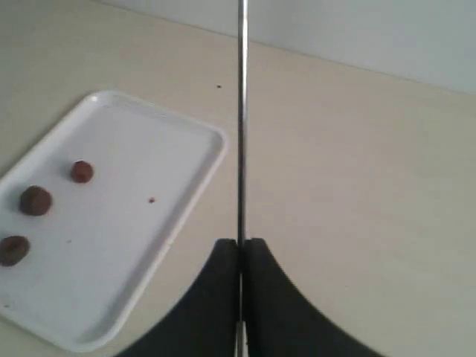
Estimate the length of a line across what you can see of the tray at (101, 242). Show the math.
Physical size: about 27.2 cm
Edges: (19, 324), (150, 104)
Size in pixels = sqrt((150 - 19)^2 + (324 - 104)^2) = 256 px
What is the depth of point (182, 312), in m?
0.076
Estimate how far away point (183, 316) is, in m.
0.074
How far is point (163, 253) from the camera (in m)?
0.341
